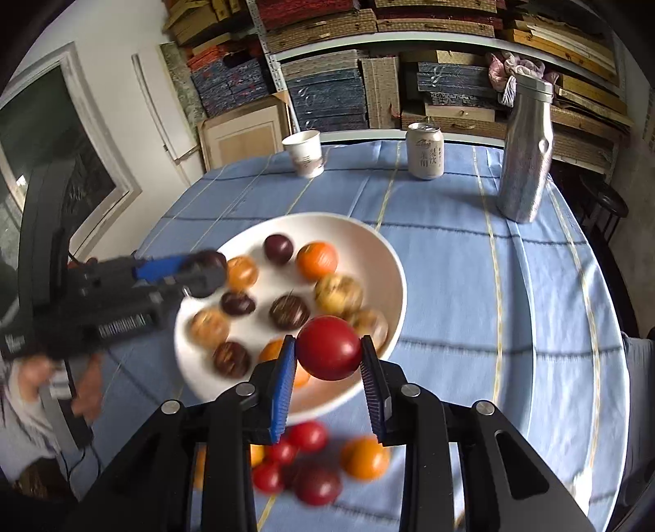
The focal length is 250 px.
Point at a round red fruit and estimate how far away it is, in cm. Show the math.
Pixel: (328, 348)
Edge pixels: (328, 316), (328, 380)
Span in the image = 380 − 316 = 64 px
Real span ≈ 3.1 cm
Distance = focal length × real span / span in the image = 250 × 3.1 / 64 = 12.1 cm
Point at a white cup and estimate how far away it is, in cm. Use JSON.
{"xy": [303, 146], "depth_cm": 41.1}
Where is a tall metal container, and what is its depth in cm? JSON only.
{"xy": [519, 189], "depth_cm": 25.5}
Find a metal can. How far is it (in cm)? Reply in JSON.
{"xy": [424, 139], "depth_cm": 32.7}
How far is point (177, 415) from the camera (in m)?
0.058
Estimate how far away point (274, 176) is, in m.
0.513
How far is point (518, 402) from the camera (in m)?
0.150
